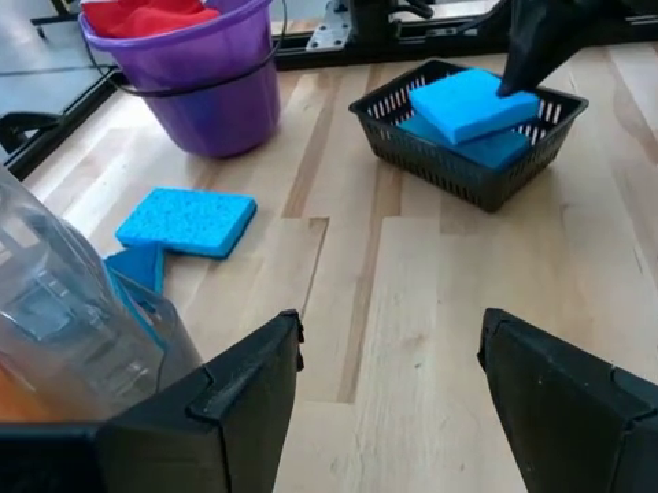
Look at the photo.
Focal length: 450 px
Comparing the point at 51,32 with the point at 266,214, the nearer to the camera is the point at 266,214.
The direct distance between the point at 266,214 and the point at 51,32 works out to 431.5 cm.
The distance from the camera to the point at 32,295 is 17.2 cm.
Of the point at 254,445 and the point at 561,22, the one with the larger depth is the point at 561,22.
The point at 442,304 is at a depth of 28.5 cm.
